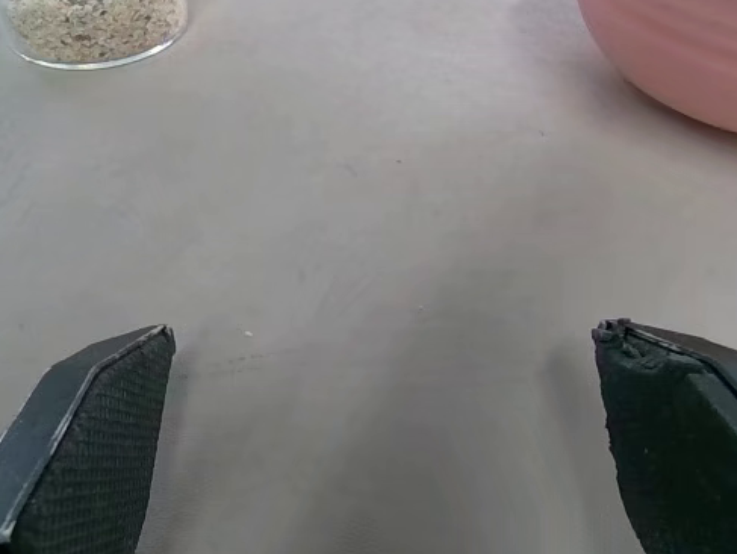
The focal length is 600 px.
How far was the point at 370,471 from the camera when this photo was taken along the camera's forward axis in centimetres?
9.9

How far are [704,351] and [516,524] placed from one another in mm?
39

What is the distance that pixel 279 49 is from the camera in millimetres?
191

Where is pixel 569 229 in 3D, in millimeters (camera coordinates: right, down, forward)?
(46, -11, 142)

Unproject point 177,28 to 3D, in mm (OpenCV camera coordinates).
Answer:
(-62, -81, 191)

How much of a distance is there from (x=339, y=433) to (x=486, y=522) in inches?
1.09

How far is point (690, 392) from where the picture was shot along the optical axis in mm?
74

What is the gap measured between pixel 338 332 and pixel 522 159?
0.07 meters

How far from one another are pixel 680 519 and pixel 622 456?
14mm

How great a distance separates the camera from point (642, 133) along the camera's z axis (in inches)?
6.72

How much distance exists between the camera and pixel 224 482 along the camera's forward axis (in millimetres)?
96

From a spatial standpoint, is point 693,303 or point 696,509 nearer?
point 696,509

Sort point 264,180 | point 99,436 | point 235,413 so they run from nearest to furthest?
1. point 99,436
2. point 235,413
3. point 264,180

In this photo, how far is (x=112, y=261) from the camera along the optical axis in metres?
0.13

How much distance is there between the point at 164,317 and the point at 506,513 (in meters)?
0.07

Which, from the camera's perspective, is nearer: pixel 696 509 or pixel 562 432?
pixel 696 509

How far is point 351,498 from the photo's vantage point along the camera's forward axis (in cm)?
9.6

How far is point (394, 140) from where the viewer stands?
16.2 cm

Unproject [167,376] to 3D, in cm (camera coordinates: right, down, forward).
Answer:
(-3.1, 1.6, 9.1)

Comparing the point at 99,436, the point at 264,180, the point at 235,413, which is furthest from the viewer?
the point at 264,180

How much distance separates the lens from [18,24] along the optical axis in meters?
0.17

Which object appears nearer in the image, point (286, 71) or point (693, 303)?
point (693, 303)

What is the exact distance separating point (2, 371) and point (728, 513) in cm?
11.5
